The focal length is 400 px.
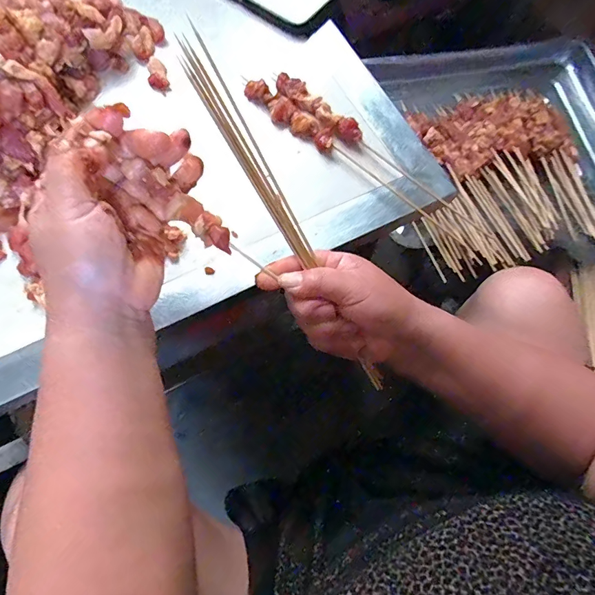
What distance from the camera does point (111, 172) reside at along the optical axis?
260 millimetres

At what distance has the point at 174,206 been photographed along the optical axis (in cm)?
27.2

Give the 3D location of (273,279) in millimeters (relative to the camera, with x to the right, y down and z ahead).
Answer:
(-18, -13, 304)

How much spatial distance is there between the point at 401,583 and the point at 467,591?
1.40 inches

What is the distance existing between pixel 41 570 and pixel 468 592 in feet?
0.724

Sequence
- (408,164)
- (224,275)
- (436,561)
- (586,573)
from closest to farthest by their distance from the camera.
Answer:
(586,573), (436,561), (224,275), (408,164)

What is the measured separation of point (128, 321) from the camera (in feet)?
0.806

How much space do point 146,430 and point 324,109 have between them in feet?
1.099

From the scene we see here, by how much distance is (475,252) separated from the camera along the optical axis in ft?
1.722

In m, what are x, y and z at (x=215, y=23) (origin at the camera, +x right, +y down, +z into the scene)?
(-0.097, -0.324, 0.471)

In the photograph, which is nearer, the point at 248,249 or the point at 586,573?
the point at 586,573

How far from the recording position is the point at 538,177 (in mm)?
592

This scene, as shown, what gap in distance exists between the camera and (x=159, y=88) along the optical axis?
42.2 centimetres

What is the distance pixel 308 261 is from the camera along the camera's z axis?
12.44 inches

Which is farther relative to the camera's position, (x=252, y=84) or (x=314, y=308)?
(x=252, y=84)

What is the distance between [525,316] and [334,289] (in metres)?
0.221

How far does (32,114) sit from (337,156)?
277 mm

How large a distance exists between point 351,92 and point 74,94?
287 millimetres

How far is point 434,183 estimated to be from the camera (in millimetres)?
388

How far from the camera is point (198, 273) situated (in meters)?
0.356

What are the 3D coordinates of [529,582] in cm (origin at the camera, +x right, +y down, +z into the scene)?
(12.3, 15.1, 21.2)

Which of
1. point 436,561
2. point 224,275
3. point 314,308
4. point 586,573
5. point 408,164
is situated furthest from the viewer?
point 408,164
